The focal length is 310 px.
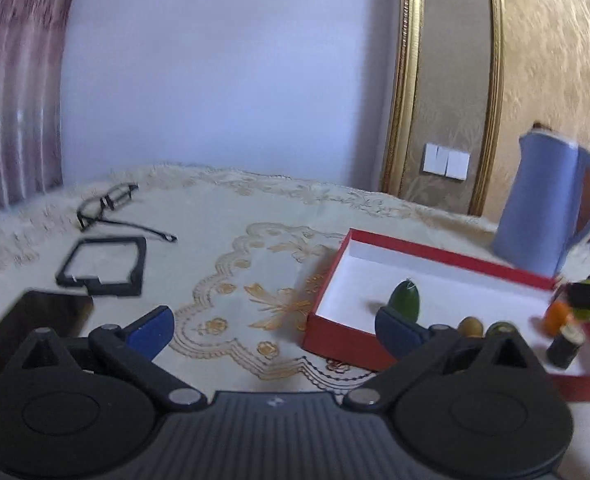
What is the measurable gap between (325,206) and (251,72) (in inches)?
23.69

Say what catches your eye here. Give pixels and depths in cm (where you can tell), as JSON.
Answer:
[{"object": "blue kettle", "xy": [547, 204]}, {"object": "dark green fruit", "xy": [405, 298], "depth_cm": 24.3}, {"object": "orange fruit", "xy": [556, 317]}, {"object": "brownish fruit", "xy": [470, 326], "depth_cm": 22.0}, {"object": "dark tablet", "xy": [21, 327], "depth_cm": 15.4}]

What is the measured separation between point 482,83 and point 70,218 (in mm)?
1156

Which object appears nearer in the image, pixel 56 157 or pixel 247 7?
pixel 247 7

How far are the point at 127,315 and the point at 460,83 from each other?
3.434 feet

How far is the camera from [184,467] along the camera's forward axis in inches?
1.49

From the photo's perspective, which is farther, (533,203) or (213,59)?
(213,59)

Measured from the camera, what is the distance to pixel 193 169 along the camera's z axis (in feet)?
2.27

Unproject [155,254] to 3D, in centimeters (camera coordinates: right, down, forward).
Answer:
(-15.3, 1.6, 31.2)

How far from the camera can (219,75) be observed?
0.86 metres

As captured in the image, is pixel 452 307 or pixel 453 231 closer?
pixel 452 307

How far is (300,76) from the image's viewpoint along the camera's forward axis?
0.87 metres

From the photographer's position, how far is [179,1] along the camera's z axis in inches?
29.39

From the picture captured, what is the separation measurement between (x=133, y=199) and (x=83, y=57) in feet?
2.85

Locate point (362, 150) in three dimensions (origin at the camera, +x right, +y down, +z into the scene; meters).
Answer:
(0.224, -0.294, 0.963)

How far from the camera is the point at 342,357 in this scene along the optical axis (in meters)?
0.20

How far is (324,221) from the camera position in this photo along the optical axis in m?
0.47

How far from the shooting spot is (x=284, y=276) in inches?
12.16
